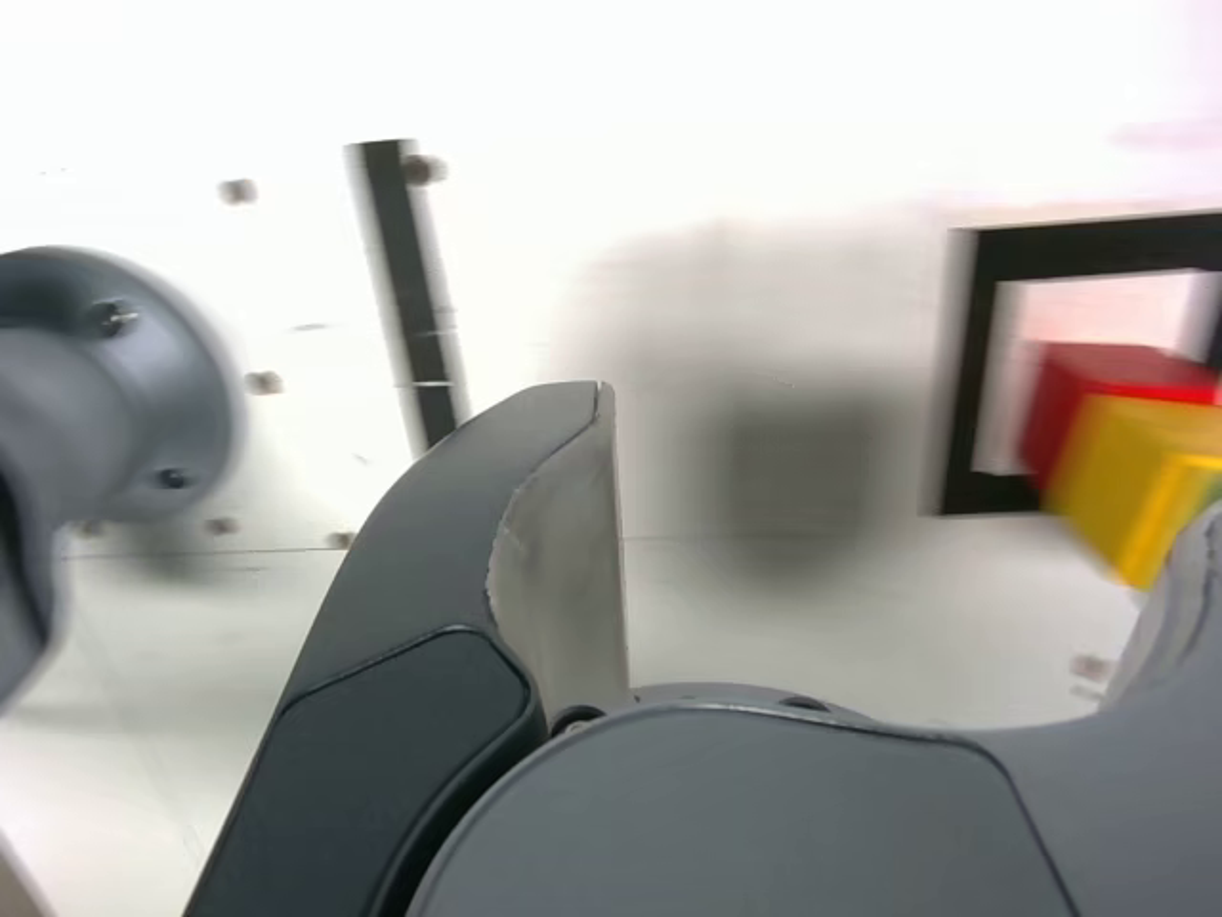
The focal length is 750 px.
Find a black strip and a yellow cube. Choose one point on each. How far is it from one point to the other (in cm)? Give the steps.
Black strip: pixel (392, 201), depth: about 24.0 cm
Yellow cube: pixel (1138, 469), depth: about 19.5 cm
Difference in the image plane: about 22.7 cm
Depth difference = 24.0 - 19.5 = 4.5 cm
Distance = sqrt(difference in the image plane^2 + depth difference^2) = sqrt(22.7^2 + 4.5^2) = 23.1 cm
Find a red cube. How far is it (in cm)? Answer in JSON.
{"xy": [1075, 371], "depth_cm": 22.7}
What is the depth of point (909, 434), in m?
0.267
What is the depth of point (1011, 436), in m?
0.266
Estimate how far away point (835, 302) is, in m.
0.248
